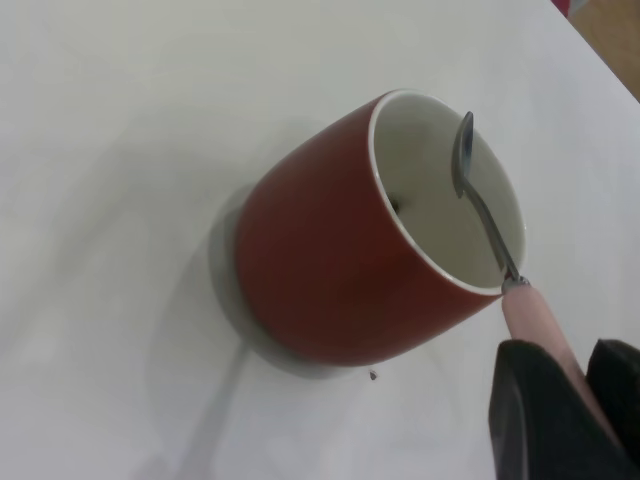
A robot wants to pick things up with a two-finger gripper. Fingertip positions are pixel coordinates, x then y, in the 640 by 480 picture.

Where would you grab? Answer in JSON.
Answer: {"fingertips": [[296, 145], [451, 330]]}

